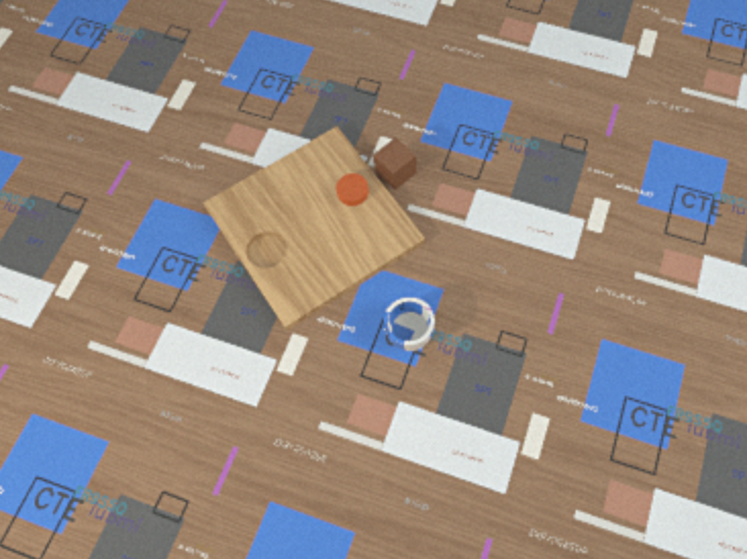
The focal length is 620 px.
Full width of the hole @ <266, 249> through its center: 35mm
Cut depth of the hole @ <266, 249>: 8mm
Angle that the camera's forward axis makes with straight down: 24°
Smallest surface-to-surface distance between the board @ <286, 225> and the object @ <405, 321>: 39mm
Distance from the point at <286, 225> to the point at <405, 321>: 133mm
